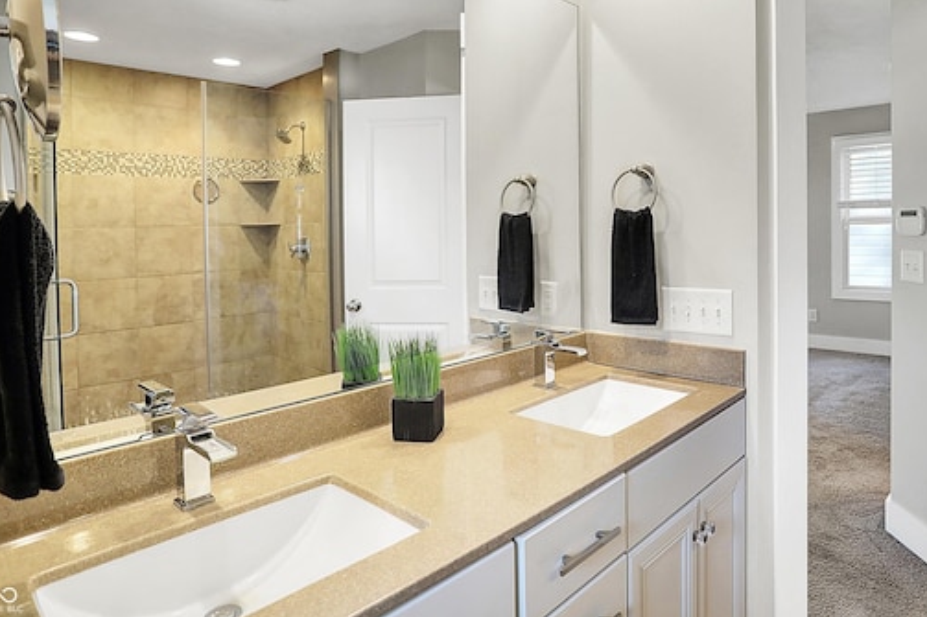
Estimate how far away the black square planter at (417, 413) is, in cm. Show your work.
Edges: (390, 416), (445, 416)
Physical size ≈ 11.9 cm
Apparent size = 445 - 390 = 55 px
Focal length ≈ 610 px
Depth = focal length · physical size / apparent size = 610 · 11.9 / 55 = 132.0 cm
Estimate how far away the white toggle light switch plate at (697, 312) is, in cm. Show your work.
Edges: (661, 310), (733, 313)
Physical size ≈ 21.6 cm
Apparent size = √((733 - 661)² + (313 - 310)²) = 72 px
Depth = focal length · physical size / apparent size = 610 · 21.6 / 72 = 183.0 cm
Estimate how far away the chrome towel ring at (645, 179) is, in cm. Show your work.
Edges: (611, 187), (659, 187)
Physical size ≈ 15.0 cm
Apparent size = 659 - 611 = 48 px
Depth = focal length · physical size / apparent size = 610 · 15.0 / 48 = 190.6 cm
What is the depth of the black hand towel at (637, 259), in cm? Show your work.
Edges: (635, 210), (634, 325)
Physical size ≈ 36.1 cm
Apparent size = √((635 - 634)² + (325 - 210)²) = 115 px
Depth = focal length · physical size / apparent size = 610 · 36.1 / 115 = 191.5 cm
